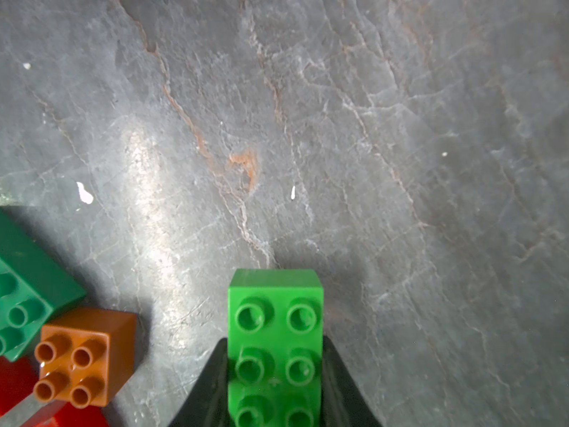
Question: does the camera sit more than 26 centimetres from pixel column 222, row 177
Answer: No

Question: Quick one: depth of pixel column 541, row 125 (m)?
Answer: 0.114 metres, roughly.

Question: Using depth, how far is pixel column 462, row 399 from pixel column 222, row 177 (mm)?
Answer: Roughly 156 millimetres in a straight line.

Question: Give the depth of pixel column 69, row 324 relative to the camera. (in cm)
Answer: That's 10.3 centimetres.

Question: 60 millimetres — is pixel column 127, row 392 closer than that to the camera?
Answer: No

